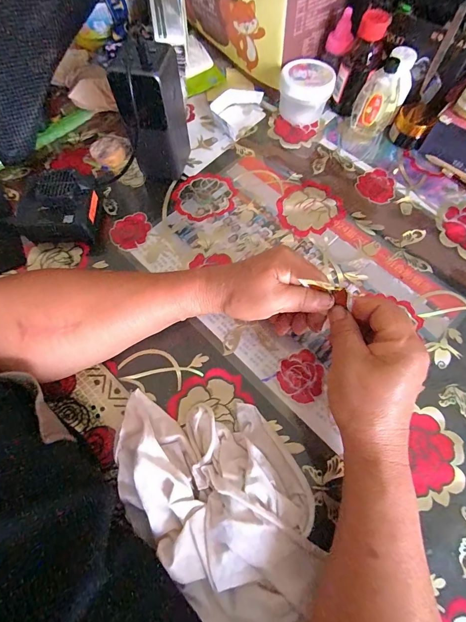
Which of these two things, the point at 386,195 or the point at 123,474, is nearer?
the point at 123,474

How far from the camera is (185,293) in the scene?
273 mm

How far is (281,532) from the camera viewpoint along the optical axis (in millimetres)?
243

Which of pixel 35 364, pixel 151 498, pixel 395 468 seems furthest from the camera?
pixel 35 364

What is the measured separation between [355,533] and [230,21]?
0.543 metres

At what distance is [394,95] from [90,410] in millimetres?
475

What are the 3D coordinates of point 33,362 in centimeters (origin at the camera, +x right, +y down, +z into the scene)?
(-16.3, 4.1, 26.0)

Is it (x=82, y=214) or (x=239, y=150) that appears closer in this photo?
(x=82, y=214)

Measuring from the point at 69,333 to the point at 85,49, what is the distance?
0.488 meters

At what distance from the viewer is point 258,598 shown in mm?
241

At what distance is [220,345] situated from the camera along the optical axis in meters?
0.318

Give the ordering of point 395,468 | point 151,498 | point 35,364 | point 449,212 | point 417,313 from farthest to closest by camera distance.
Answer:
point 449,212 > point 417,313 > point 35,364 > point 151,498 > point 395,468

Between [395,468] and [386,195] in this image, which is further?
[386,195]

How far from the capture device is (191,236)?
1.195 feet

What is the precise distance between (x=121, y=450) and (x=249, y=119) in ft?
1.401

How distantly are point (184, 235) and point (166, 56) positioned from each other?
168 mm

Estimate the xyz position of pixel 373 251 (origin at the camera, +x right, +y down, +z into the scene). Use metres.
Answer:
(0.153, -0.066, 0.355)

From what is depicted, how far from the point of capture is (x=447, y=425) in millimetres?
290

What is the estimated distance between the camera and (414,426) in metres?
0.291

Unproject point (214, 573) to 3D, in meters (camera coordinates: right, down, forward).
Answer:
(-0.013, 0.179, 0.228)

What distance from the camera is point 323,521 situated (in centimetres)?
26.2

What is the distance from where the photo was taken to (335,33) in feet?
1.256

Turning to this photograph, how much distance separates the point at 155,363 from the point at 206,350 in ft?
0.165
